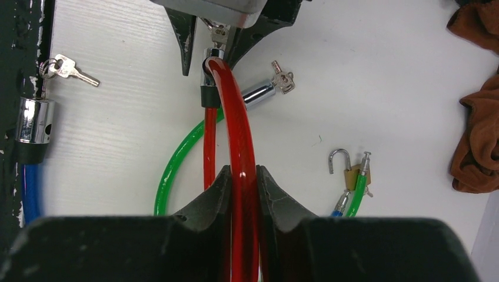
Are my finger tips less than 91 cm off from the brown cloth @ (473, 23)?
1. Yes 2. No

1

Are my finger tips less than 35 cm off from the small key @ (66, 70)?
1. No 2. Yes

2

